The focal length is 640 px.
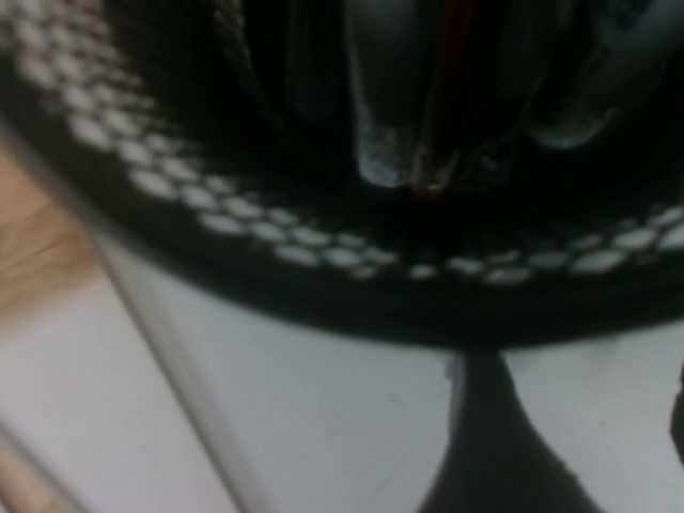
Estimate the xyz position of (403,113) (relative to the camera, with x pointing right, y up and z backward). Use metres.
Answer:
(0.012, 0.025, -0.109)

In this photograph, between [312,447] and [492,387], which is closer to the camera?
[492,387]

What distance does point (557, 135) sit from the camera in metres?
0.115

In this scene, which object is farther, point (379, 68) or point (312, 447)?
point (312, 447)

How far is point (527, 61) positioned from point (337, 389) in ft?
0.335

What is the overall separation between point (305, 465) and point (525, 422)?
0.334 ft

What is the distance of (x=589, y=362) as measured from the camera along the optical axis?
0.525 ft

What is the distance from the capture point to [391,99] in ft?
0.350

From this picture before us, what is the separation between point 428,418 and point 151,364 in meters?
0.077

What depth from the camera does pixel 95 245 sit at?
176 millimetres

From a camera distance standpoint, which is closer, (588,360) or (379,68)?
(379,68)

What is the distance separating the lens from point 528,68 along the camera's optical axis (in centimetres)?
9.6

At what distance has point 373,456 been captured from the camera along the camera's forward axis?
0.171m

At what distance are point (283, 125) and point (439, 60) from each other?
0.148 ft

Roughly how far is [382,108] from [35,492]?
6.11 inches

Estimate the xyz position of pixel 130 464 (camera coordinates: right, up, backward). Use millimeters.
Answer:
(-57, -57, -184)

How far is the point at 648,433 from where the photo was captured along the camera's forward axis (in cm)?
15.9

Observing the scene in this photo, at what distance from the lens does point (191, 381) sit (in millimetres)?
178

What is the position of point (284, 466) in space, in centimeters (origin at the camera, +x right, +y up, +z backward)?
(-1.3, -5.5, -17.6)

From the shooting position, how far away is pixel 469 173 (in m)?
0.120
